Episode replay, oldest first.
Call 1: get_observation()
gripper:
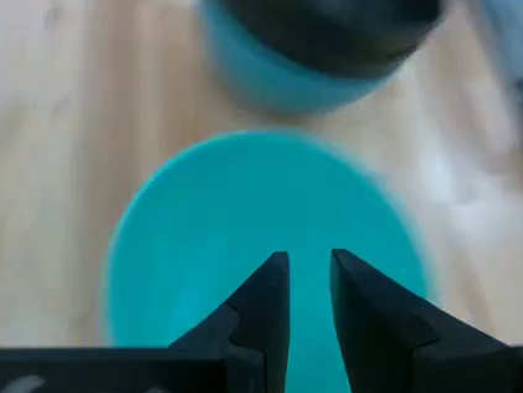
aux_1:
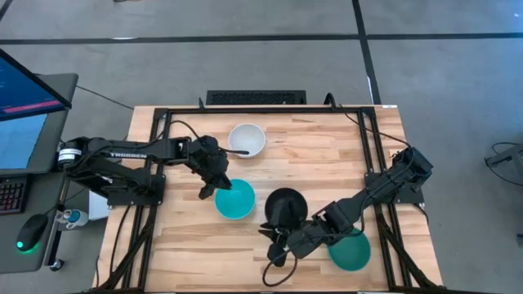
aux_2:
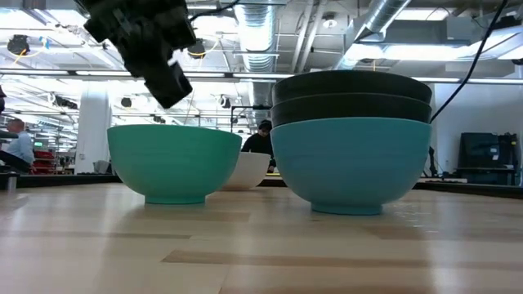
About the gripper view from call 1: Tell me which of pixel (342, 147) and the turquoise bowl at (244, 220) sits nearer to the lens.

the turquoise bowl at (244, 220)

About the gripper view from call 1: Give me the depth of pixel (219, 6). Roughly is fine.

~22 centimeters

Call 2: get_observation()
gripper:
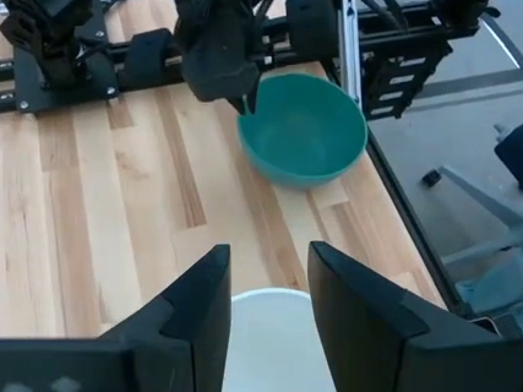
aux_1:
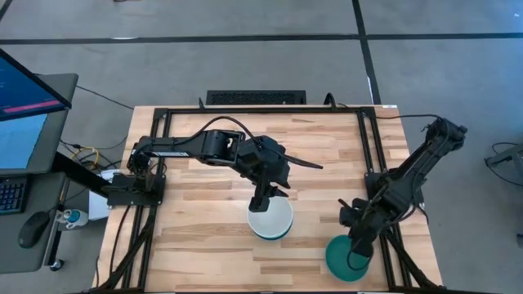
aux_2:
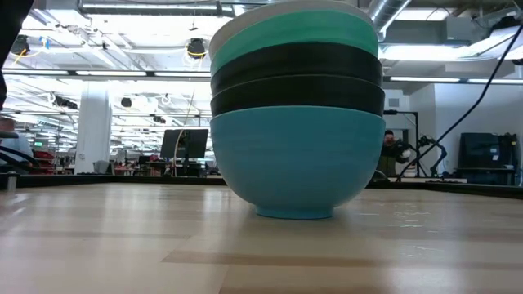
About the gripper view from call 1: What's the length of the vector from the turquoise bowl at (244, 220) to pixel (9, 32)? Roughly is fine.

~20 centimeters

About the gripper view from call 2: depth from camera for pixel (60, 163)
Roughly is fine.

~47 centimeters

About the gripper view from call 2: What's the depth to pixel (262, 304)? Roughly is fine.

~27 centimeters

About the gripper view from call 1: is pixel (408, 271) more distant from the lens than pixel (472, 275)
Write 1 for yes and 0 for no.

0

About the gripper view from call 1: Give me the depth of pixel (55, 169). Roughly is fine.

~24 centimeters

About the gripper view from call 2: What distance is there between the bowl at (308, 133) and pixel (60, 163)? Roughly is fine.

~31 centimeters

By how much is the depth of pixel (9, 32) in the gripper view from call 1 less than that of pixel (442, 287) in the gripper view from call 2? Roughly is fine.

20 centimeters

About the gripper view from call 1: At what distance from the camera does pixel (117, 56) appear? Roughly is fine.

~28 centimeters

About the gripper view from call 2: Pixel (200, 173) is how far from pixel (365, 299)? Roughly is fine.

~43 centimeters

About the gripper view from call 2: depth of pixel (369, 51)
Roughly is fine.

~62 centimeters

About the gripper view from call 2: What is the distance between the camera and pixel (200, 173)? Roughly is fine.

~49 centimeters

